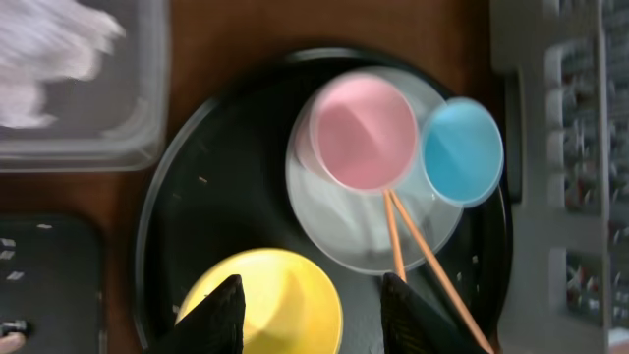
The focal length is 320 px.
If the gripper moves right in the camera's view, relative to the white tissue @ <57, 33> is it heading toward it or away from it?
away from it

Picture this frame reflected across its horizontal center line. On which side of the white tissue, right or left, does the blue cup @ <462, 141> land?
right

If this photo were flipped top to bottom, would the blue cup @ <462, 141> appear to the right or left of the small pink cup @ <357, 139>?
right

